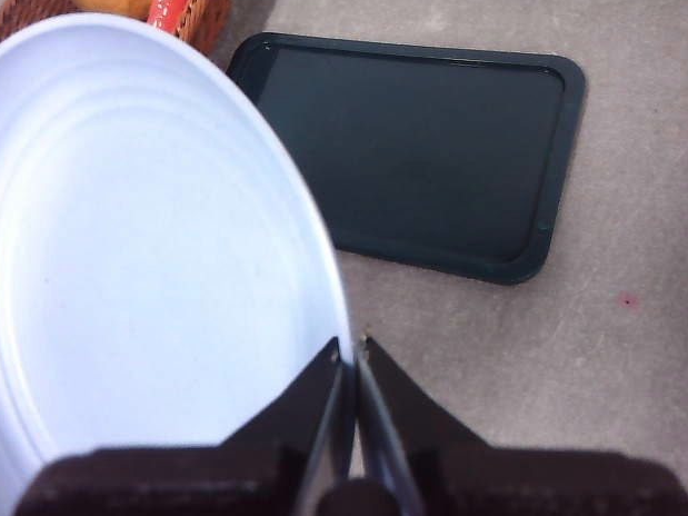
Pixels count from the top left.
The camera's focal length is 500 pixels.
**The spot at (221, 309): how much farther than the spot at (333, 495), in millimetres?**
The spot at (221, 309) is 91 millimeters farther back.

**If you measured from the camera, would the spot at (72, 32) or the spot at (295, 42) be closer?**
The spot at (72, 32) is closer.

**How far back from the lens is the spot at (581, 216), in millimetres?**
It's roughly 309 millimeters from the lens.

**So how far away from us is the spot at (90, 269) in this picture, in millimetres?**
The depth is 176 millimeters.

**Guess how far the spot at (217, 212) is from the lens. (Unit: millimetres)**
153 millimeters, roughly.

